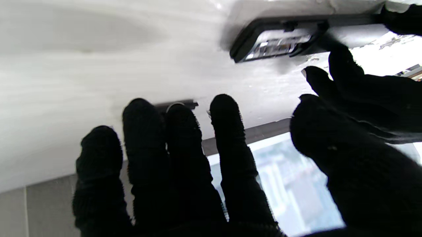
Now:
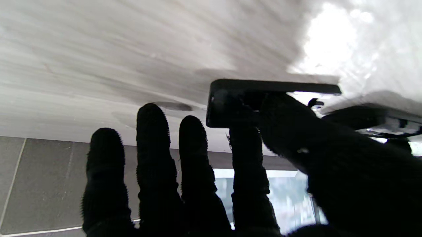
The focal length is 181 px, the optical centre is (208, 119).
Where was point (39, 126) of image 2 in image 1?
[17, 168]
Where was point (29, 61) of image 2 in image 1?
out of view
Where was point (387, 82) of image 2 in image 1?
out of view
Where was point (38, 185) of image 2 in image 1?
[51, 225]
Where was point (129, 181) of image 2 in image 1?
hidden
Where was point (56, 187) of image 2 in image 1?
[68, 221]
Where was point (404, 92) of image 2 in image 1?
out of view
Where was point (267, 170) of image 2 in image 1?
[271, 138]
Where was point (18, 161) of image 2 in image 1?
[26, 210]
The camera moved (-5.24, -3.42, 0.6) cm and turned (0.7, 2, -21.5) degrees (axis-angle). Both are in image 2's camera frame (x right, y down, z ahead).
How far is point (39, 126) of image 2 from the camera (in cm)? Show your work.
In image 1: (17, 168)
Lens distortion: too large to triangulate
Depth ≈ 18.6 cm
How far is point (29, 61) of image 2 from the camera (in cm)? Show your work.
In image 1: out of view, so can't triangulate
Depth ≈ 6.5 cm
